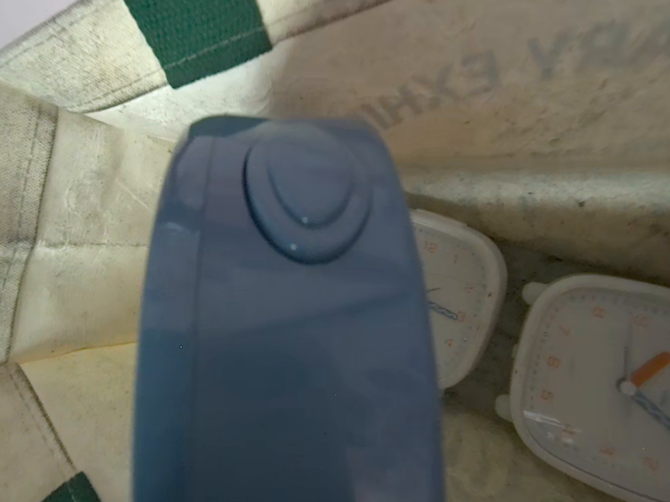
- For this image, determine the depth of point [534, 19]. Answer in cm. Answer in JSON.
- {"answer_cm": 9.9}
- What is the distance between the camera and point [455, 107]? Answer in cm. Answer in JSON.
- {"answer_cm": 13.5}
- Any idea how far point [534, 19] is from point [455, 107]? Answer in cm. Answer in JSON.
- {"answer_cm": 3.7}
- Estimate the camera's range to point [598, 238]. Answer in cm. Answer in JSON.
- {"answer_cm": 22.2}
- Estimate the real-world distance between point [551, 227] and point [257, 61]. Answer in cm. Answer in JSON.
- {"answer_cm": 17.3}
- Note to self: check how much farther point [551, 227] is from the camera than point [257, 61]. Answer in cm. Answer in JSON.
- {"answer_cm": 10.2}
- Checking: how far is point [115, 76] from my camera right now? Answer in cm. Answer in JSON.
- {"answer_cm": 13.7}
